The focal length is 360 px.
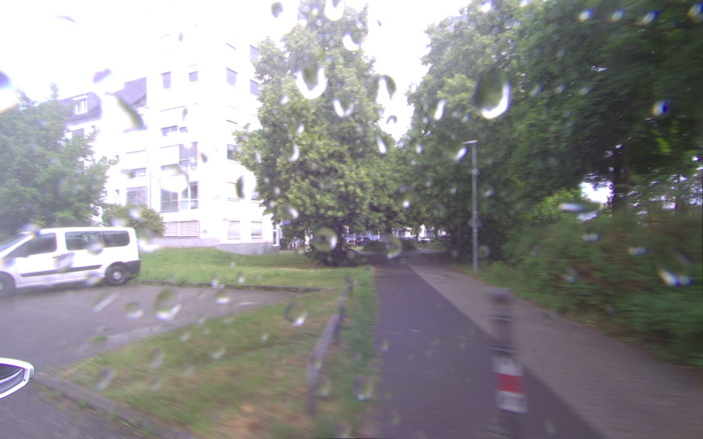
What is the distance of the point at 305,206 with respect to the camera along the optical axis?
1467 centimetres

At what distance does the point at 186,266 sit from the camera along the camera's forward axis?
17018 millimetres

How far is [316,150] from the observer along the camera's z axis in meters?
14.4

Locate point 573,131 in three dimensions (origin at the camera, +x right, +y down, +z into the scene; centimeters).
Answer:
(529, -217, 857)

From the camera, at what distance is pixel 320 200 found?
1401cm

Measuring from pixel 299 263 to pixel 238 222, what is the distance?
13.6 meters

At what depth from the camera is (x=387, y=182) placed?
1601cm

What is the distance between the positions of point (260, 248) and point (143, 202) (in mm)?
9805

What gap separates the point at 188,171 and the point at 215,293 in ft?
77.3

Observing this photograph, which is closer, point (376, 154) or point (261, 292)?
point (261, 292)

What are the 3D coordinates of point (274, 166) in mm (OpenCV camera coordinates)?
(-3585, -2652, 16643)

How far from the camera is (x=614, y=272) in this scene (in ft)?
16.2

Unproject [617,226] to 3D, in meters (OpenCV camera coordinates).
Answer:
(4.76, 0.00, 6.44)

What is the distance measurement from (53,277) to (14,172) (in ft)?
28.5

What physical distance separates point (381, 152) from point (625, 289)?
1328 centimetres

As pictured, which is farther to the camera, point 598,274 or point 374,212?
point 374,212

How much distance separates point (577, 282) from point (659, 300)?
7.06 feet

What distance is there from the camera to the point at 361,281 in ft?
35.5

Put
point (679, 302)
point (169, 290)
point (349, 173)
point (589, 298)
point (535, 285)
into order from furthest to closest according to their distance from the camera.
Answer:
point (349, 173) → point (169, 290) → point (535, 285) → point (589, 298) → point (679, 302)

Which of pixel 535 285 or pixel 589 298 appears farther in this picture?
pixel 535 285

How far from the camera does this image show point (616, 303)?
18.4ft

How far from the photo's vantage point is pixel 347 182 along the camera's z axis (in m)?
14.5

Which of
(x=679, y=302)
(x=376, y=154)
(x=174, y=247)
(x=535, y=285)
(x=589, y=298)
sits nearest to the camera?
(x=679, y=302)
